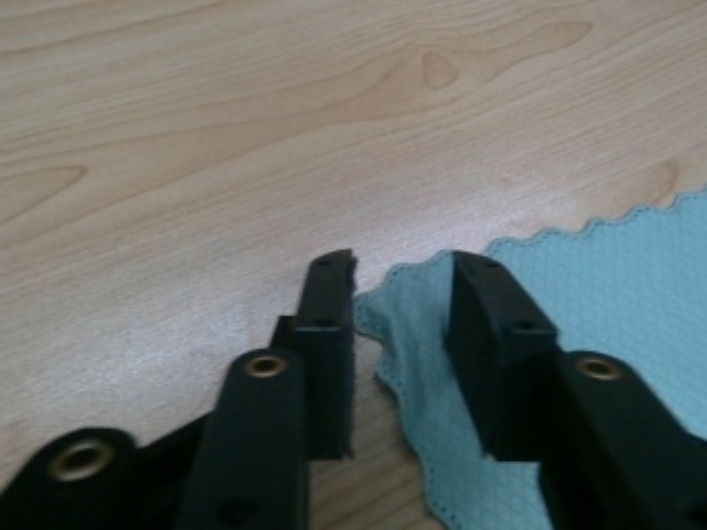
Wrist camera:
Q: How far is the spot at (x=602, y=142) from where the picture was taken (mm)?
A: About 139 millimetres.
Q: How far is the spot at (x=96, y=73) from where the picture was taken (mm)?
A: About 141 millimetres.
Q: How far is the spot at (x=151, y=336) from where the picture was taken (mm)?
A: About 110 millimetres.
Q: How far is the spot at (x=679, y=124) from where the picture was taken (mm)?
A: About 143 millimetres.
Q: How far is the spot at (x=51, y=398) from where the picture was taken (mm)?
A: About 103 millimetres.
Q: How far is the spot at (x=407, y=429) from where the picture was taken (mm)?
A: About 103 millimetres.
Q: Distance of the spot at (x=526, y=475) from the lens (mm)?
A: About 86 millimetres.
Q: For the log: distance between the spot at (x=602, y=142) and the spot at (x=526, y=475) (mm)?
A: About 100 millimetres.
